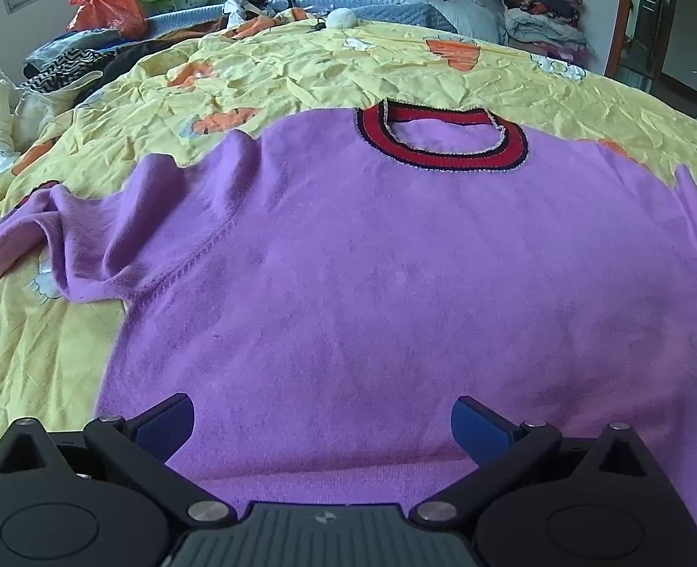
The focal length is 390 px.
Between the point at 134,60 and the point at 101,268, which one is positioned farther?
the point at 134,60

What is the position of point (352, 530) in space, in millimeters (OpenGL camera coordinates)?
(1, -39, -54)

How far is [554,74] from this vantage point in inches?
19.44

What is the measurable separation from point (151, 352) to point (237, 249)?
0.302 ft

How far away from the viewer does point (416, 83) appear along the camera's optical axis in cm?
44.0

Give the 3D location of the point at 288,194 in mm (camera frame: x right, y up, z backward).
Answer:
(-46, 69, -296)

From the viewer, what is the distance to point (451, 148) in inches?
13.08

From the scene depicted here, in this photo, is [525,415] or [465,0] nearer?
[525,415]

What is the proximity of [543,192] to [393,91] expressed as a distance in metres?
0.23

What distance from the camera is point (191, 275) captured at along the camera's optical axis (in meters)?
0.25

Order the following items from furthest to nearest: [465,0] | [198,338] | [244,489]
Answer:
1. [465,0]
2. [198,338]
3. [244,489]

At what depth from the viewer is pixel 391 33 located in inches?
23.49

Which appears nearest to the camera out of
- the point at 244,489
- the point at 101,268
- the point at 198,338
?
the point at 244,489

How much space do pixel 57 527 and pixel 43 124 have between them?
2.429 ft

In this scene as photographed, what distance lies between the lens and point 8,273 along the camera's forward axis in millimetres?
268

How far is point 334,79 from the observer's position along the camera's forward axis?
0.45 m

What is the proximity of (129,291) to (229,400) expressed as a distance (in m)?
0.11

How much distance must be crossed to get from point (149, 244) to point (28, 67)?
3.704 ft

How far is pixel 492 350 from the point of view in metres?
0.21

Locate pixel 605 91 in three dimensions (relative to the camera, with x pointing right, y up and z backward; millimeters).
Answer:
(415, 313, -469)

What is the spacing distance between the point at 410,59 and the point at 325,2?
0.55m

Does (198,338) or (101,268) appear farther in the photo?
(101,268)

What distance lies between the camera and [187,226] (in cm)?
28.2
